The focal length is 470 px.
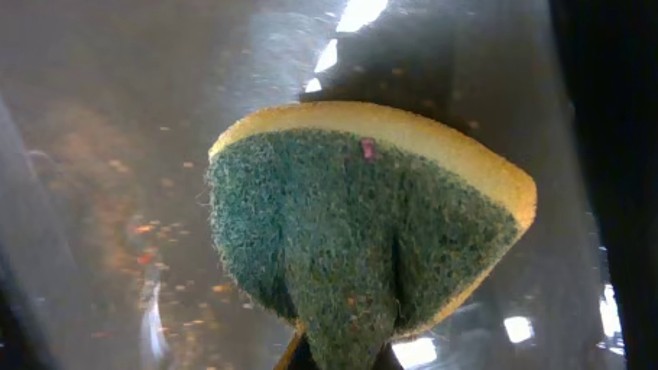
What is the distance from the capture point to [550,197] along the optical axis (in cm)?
12.3

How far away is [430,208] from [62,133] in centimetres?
11.1

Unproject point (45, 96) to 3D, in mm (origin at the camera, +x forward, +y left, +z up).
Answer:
(135, 81, 25)

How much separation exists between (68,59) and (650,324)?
169 millimetres

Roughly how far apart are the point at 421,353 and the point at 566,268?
0.048m

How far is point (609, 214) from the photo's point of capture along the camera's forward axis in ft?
0.386

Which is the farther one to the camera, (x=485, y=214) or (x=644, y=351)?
(x=644, y=351)

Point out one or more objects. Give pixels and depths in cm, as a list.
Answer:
- green-and-yellow sponge (359, 226): 8.3 cm
- glossy black tray (100, 138): 13.6 cm

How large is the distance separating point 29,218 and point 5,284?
0.024 meters

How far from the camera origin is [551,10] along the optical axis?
11.1 centimetres

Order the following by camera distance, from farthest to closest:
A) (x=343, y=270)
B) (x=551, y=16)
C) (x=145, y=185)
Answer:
(x=145, y=185) > (x=551, y=16) > (x=343, y=270)

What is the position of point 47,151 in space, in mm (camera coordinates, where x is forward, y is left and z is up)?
(139, 82, 10)

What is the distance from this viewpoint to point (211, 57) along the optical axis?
12.6 cm

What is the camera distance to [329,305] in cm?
8.2

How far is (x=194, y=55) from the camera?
0.416ft

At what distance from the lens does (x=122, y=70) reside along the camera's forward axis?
13.0 centimetres

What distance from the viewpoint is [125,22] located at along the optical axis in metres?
0.127

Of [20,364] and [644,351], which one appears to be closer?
[644,351]
